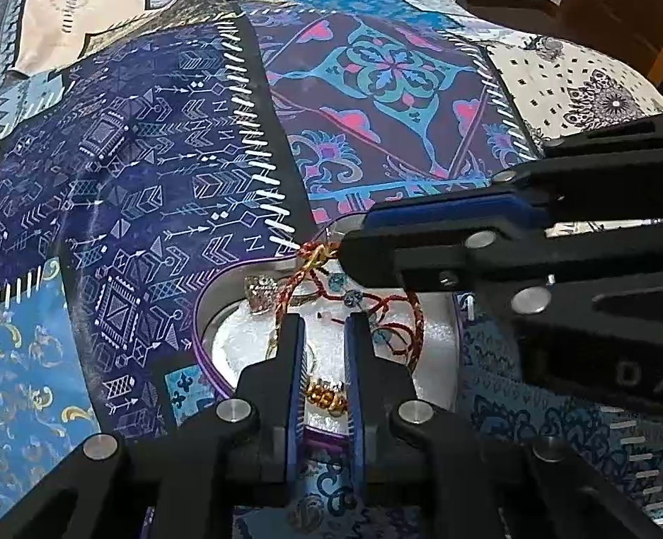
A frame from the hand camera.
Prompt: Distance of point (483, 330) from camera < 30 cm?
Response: Yes

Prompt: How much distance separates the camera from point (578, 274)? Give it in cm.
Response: 8

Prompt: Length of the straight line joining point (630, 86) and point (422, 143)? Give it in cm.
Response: 28

